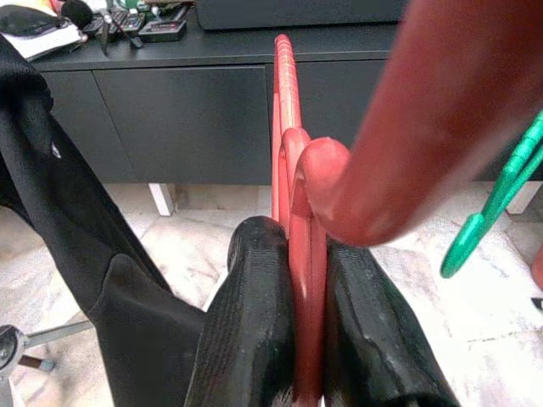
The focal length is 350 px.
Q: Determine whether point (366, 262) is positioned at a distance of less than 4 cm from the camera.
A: no
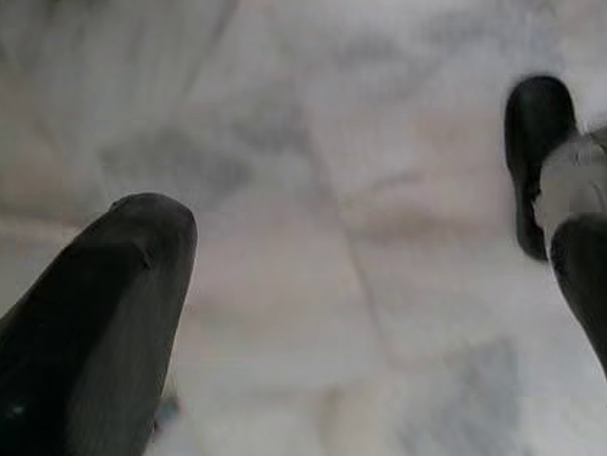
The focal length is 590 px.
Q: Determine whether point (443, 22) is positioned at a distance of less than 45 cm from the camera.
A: no
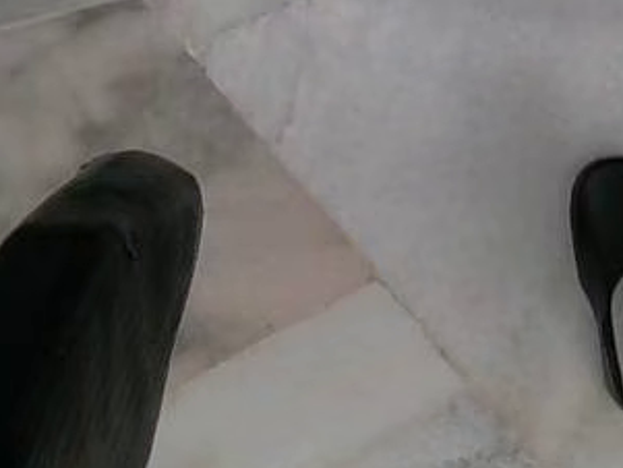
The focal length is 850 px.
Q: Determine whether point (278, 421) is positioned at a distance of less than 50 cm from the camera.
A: no
